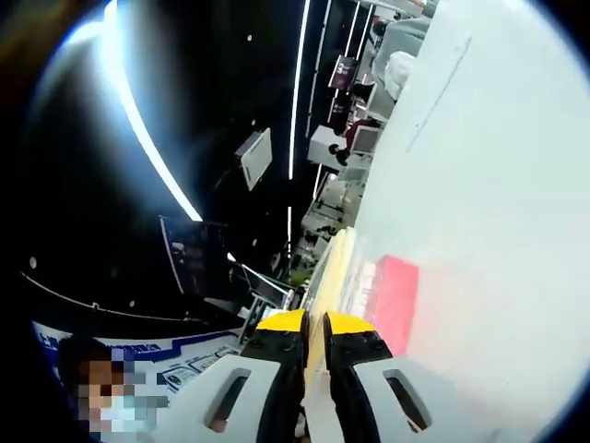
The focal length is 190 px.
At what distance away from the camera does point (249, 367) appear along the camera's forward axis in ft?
0.190

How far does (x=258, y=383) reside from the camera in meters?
0.053

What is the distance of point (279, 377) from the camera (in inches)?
2.25

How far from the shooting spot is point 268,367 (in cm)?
5.9

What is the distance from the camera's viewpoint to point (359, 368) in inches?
2.30

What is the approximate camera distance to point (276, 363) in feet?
0.200

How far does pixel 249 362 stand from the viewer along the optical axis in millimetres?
60

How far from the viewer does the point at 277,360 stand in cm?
6.5
